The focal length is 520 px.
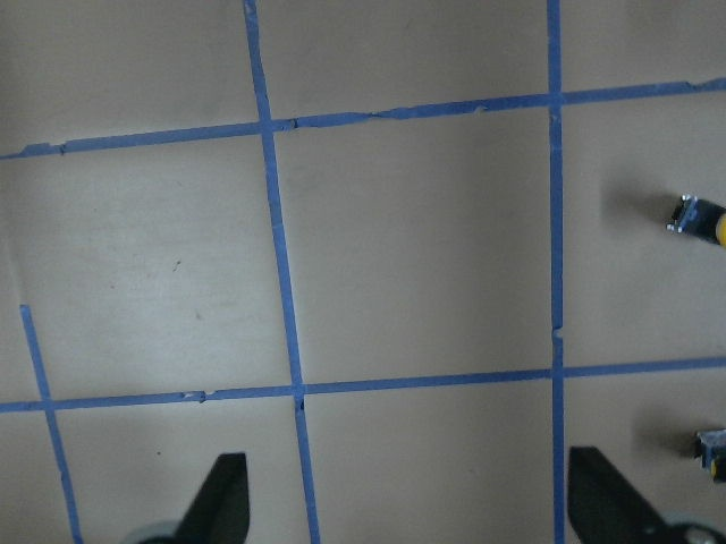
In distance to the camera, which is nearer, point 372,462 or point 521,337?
point 521,337

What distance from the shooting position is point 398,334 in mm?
478

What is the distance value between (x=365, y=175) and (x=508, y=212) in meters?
0.126

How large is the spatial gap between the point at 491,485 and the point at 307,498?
0.181 m

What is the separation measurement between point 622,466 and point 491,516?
0.134m

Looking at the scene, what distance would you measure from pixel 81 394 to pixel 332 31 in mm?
409

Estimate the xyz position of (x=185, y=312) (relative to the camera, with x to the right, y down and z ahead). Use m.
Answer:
(-0.169, 0.040, 0.482)

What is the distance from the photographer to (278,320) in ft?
1.573

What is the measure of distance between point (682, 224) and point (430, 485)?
0.327 metres

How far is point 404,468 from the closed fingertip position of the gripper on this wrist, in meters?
0.374

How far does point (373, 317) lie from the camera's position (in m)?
0.475

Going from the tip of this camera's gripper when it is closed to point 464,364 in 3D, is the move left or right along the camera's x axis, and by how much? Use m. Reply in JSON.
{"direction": "right", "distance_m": 0.076}

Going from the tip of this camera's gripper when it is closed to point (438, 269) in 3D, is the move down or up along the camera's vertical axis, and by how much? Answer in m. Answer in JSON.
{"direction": "up", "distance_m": 0.059}

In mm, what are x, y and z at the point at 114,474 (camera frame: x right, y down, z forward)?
(-256, 206, 523)

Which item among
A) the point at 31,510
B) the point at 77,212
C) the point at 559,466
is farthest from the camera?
the point at 31,510

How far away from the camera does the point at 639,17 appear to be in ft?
1.343

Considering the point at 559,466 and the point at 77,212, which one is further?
the point at 559,466

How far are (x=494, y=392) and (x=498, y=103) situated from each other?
0.844ft

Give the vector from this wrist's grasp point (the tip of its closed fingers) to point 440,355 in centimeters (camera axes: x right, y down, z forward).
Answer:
(5.4, 2.0, 32.1)

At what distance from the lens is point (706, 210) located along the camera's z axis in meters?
0.415

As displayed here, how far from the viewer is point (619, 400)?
0.483m

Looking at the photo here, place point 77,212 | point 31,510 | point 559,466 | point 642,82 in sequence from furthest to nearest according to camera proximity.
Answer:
point 31,510 → point 559,466 → point 77,212 → point 642,82

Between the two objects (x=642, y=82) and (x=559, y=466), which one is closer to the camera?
(x=642, y=82)

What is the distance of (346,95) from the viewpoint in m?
0.433

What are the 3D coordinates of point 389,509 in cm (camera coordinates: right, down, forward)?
(2.0, 23.9, 51.9)

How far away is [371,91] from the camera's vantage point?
0.432 metres

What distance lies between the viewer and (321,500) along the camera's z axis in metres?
0.520
